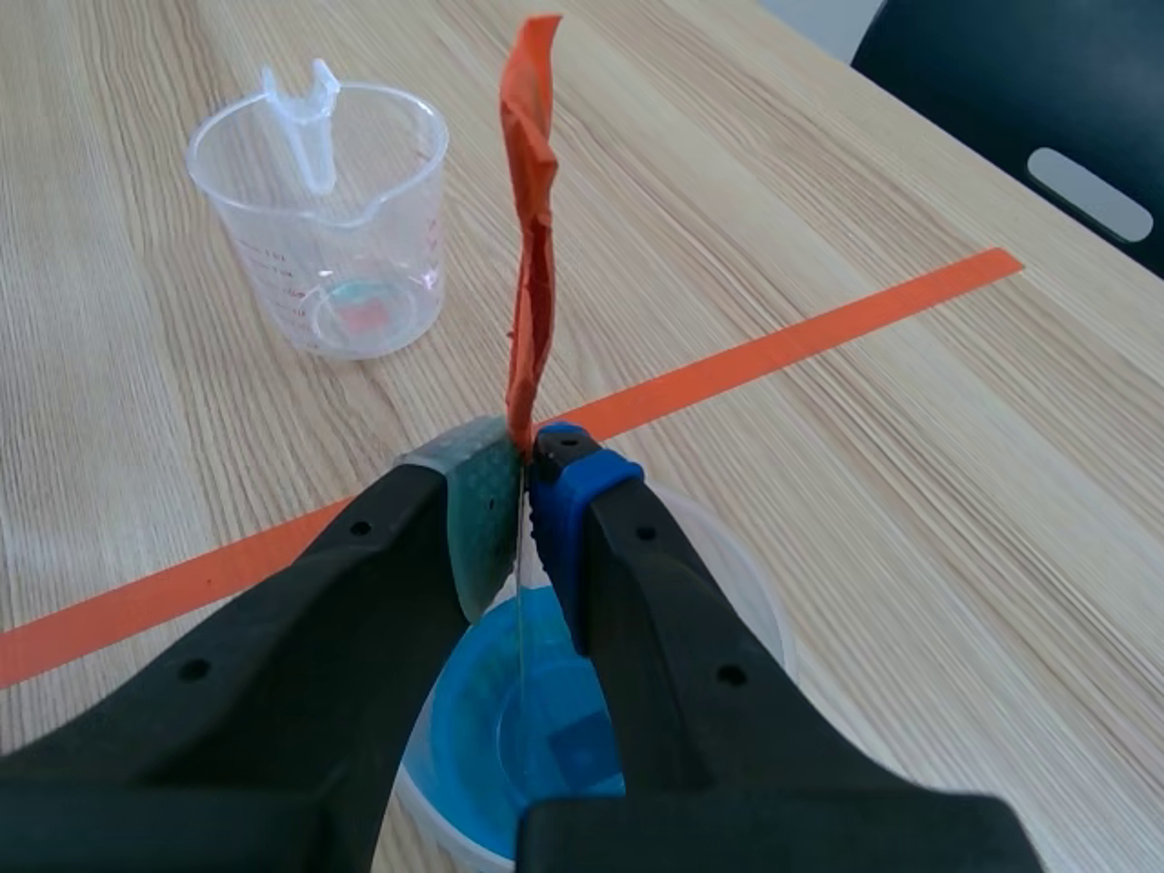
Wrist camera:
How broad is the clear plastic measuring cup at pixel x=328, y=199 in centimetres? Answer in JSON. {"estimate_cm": 8.8}
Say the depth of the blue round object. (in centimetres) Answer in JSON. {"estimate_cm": 21.6}
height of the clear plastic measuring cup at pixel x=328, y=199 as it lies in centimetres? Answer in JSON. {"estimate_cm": 8.9}
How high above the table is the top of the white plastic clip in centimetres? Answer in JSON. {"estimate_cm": 8.5}
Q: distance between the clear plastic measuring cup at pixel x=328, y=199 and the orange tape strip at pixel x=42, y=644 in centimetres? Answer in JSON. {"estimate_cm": 20.1}
